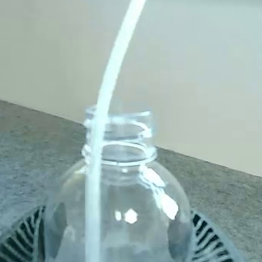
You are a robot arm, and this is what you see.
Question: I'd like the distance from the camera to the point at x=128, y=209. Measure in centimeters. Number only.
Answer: 9.1

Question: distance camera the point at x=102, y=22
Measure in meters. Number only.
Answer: 0.482

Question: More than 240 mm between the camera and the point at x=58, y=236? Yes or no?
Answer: No.

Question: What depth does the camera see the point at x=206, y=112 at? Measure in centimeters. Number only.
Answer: 45.1

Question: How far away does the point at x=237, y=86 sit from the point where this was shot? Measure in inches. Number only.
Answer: 16.7

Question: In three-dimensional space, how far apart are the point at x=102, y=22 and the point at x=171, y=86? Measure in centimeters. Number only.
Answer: 13.0

